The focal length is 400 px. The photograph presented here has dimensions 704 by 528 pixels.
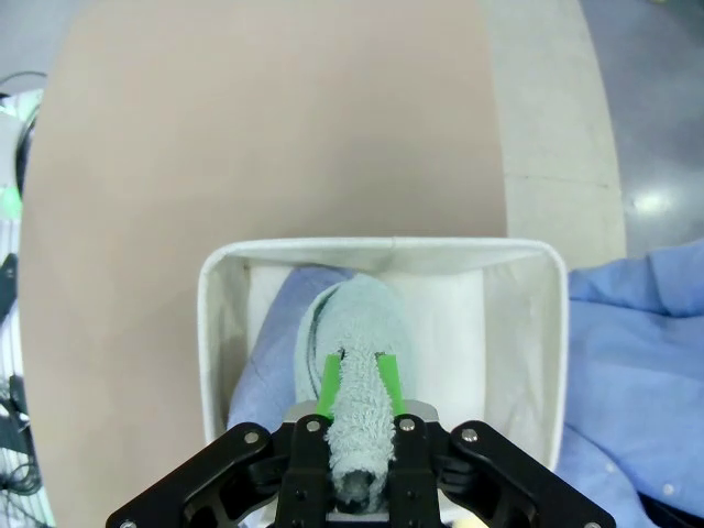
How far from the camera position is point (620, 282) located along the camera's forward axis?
1.466 feet

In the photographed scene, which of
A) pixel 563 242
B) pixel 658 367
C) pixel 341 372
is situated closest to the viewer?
pixel 341 372

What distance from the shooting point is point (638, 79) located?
4.914ft

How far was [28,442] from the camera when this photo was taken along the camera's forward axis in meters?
0.472

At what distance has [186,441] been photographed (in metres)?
0.389

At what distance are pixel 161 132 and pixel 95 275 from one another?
0.178 m

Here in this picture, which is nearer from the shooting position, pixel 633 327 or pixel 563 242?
pixel 633 327

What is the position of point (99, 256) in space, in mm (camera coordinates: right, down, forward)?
(-284, -19, 385)

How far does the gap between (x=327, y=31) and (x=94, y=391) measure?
50.7 centimetres

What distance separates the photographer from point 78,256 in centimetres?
38.1

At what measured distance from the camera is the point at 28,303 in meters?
0.371

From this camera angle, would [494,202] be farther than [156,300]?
Yes

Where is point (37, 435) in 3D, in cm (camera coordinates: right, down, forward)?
(-40.6, 20.8, 36.6)

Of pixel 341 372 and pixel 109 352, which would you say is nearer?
pixel 341 372

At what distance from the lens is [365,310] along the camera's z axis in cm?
17.0

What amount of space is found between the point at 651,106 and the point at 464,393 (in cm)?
204.2

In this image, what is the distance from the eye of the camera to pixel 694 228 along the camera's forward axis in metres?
1.517

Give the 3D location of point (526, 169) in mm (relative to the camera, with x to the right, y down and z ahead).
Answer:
(650, -389, 1367)

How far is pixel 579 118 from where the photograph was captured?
55.59 inches

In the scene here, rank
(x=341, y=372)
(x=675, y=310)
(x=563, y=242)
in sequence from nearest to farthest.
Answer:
(x=341, y=372), (x=675, y=310), (x=563, y=242)

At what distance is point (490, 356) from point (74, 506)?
1.848 feet

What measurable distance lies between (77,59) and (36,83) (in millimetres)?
244

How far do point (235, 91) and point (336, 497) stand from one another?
43.2 cm
